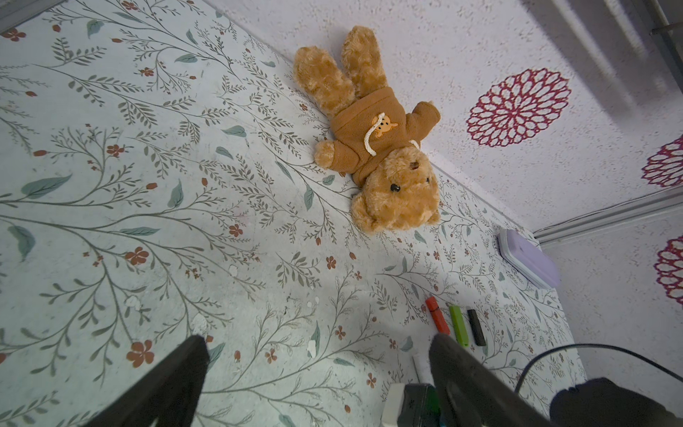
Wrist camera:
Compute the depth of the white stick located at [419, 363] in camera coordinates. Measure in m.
It's roughly 0.322 metres from the lens.

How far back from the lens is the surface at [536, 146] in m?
Maybe 0.556 metres.

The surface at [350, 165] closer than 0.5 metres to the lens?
yes

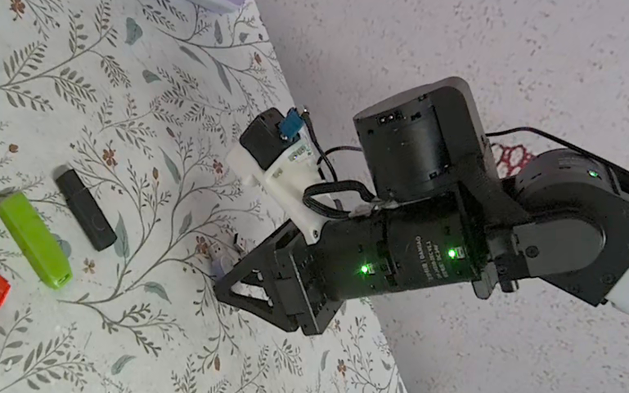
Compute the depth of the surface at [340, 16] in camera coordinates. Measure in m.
It's roughly 0.770 metres from the lens.

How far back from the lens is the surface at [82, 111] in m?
Maybe 0.370 metres.

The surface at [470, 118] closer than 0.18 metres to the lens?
no

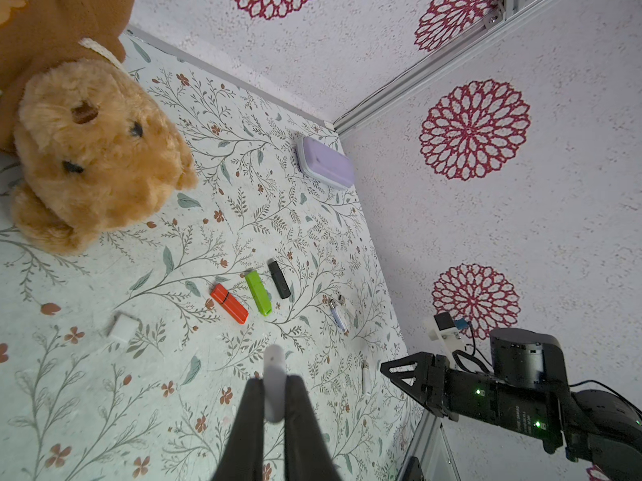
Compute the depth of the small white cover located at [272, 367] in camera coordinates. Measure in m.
It's roughly 0.087 metres from the lens.

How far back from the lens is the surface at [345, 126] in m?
Maybe 0.792 metres.

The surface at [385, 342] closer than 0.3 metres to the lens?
no

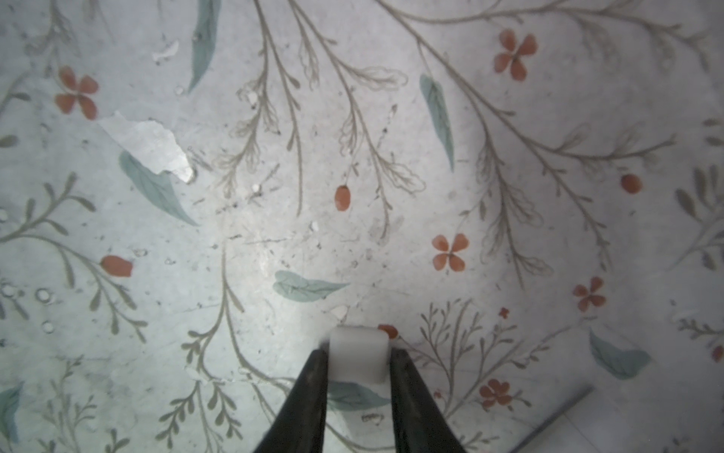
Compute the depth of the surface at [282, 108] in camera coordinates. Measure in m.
It's roughly 0.082 metres from the lens.

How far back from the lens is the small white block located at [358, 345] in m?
Maybe 0.093 metres.

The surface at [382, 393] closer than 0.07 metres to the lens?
no

